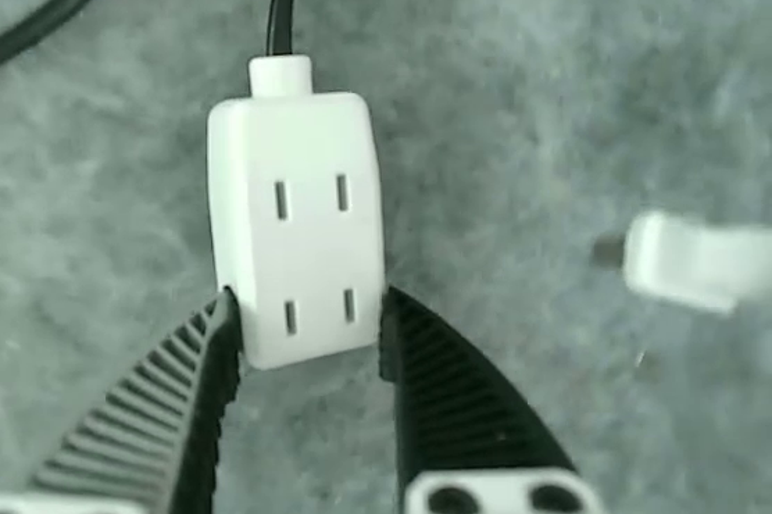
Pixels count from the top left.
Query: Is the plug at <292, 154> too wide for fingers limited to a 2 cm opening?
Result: Yes
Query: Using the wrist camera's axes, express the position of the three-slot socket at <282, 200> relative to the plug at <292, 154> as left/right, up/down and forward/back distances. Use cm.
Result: Left by 0.2 cm, down by 0.8 cm, forward by 0.1 cm
